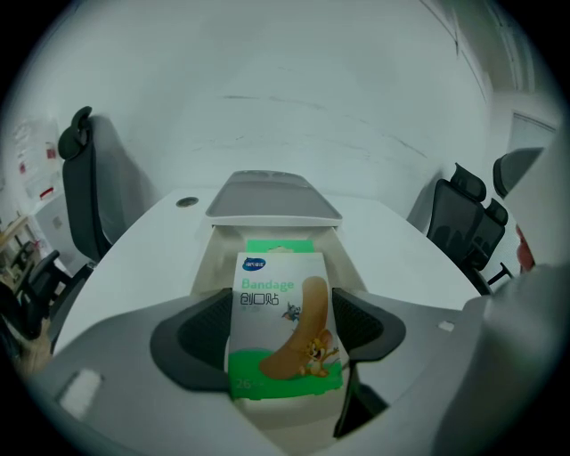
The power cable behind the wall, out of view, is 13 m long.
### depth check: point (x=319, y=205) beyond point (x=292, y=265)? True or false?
true

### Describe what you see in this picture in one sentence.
A gripper with black pads holds a white and green box of bandages over a pale container on a white table, with black office chairs on both sides.

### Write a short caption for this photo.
Gripper holding a bandage box

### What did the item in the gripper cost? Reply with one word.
Unknown

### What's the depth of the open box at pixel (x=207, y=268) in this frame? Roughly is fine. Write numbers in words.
thirteen centimetres

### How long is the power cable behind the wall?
13 m

